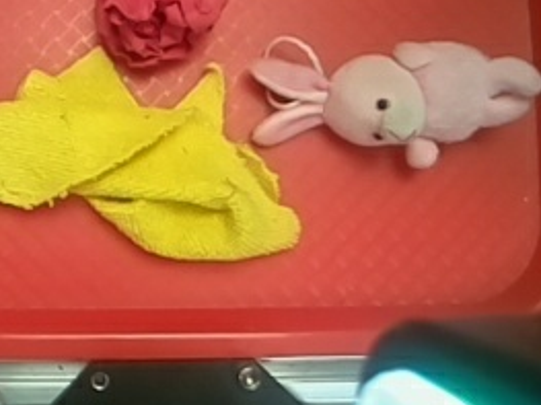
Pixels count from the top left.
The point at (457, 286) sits 319 mm from the camera.
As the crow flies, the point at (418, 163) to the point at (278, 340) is 93 mm.
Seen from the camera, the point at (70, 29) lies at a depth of 280 mm.
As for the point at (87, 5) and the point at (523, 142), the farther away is the point at (523, 142).
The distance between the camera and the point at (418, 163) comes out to 299 mm.
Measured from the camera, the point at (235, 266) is 294 mm away.
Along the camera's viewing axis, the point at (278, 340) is 288 mm out.
